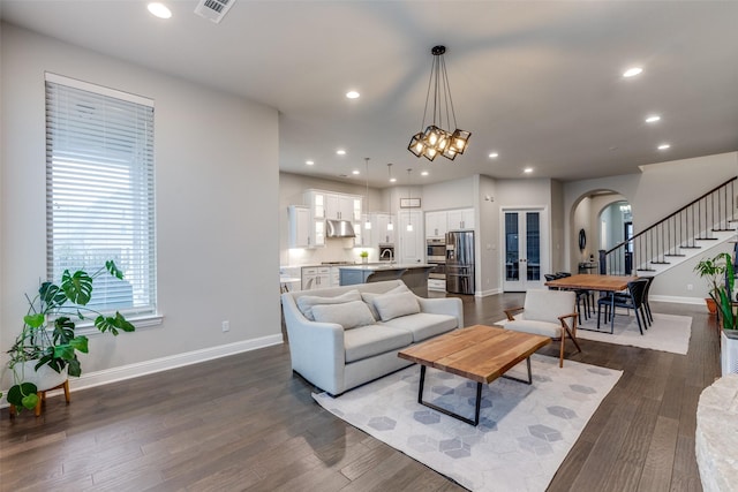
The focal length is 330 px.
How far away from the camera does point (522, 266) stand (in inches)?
368

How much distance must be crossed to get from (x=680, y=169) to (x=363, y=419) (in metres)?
9.55

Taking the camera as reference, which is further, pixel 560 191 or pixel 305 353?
pixel 560 191

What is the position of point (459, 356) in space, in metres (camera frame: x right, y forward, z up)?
(0.71, 2.61, -0.87)

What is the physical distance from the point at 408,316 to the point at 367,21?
10.1 feet

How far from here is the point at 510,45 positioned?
3.13 meters

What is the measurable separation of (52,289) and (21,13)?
2277 millimetres

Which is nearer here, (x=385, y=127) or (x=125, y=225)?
(x=125, y=225)

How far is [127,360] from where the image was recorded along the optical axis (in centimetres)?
336

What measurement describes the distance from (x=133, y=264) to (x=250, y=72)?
2392 mm

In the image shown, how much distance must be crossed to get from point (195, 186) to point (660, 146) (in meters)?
8.07

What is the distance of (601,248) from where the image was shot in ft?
43.2

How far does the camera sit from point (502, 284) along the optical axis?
938cm

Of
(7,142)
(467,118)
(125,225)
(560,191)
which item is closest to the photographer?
(7,142)

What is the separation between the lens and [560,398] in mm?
2809

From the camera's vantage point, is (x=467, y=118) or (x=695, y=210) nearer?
(x=467, y=118)

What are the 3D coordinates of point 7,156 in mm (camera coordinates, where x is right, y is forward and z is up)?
(-3051, 2801, 759)

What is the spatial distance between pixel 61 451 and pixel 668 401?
451cm

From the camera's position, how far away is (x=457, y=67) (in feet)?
11.5

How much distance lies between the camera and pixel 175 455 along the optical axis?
2113 mm

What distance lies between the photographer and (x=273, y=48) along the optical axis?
318 cm

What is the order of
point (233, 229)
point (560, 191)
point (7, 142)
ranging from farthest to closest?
point (560, 191), point (233, 229), point (7, 142)

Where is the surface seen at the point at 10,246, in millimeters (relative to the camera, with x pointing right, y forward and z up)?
(-3021, 2801, 0)
